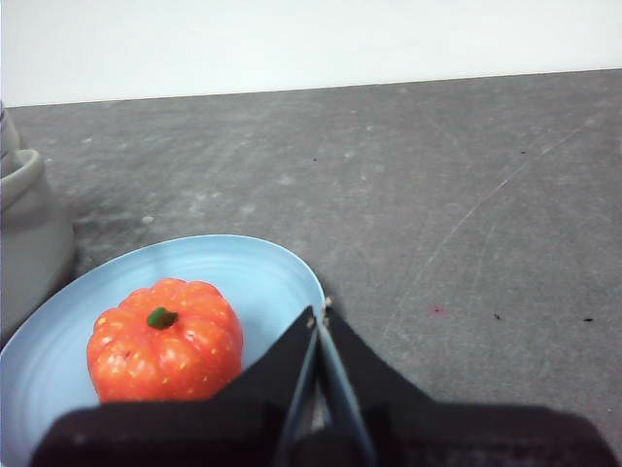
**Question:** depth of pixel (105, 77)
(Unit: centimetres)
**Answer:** ~81.7 cm.

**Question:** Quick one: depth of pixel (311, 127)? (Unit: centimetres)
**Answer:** ~59.7 cm.

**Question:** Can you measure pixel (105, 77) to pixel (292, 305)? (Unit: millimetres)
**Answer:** ~723 mm.

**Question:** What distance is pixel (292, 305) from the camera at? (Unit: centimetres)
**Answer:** ~30.1 cm.

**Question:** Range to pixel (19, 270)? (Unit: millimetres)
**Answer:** ~282 mm.

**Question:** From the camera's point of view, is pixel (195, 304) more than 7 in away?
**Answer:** Yes.

